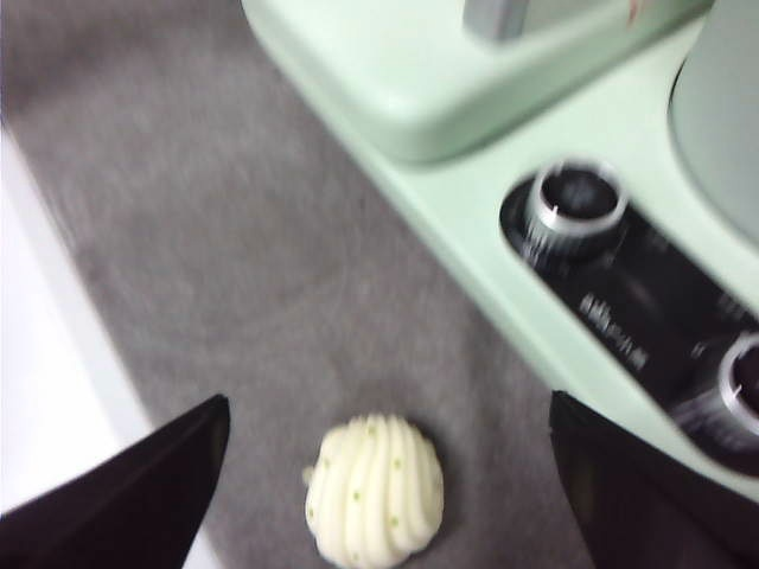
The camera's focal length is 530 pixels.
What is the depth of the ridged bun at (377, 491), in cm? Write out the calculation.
True size ≈ 5.3 cm
Endpoints: (307, 491), (444, 491)
Size in the image = 444 − 307 = 137 px
Distance = focal length × true size / size in the image = 530 × 5.3 / 137 = 20.5 cm
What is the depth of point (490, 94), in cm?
20.4
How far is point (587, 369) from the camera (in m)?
0.183
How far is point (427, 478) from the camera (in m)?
0.203
